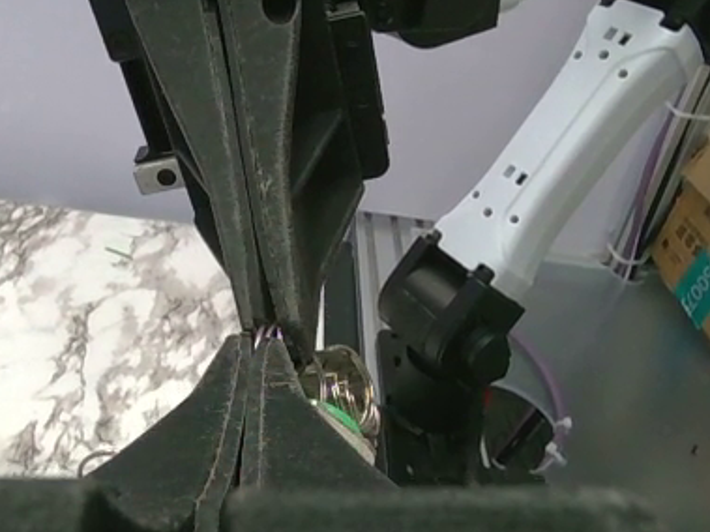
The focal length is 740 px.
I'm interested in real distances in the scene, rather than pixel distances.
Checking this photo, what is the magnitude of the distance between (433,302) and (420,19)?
231 mm

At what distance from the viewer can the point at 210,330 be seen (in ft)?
2.048

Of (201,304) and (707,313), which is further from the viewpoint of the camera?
(707,313)

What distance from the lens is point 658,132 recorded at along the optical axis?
2.487 feet

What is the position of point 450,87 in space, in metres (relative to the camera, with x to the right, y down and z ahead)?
(0.095, -0.180, 0.749)

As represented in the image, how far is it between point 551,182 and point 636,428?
0.258 m

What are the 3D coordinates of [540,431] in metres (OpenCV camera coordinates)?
(0.144, 0.130, 0.590)

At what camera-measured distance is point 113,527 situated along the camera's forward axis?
0.039 metres

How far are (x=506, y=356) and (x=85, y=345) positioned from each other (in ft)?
1.078

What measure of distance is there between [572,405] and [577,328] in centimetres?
11.7

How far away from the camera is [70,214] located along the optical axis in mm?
735

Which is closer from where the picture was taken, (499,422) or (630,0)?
(630,0)

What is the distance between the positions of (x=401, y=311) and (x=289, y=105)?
1.145 ft

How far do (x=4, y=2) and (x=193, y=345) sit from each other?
38.6 centimetres

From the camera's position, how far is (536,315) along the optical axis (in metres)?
0.731

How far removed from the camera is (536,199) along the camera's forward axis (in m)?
0.475

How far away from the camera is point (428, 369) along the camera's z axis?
0.524m

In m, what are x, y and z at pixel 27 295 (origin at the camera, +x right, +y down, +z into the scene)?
(-0.286, 0.025, 0.616)

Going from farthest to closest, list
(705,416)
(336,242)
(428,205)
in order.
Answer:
1. (428,205)
2. (705,416)
3. (336,242)

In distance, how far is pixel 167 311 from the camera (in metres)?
0.635

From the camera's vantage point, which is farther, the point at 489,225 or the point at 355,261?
the point at 355,261

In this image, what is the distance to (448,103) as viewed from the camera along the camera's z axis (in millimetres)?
759

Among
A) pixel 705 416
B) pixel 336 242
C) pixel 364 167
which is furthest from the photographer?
pixel 705 416
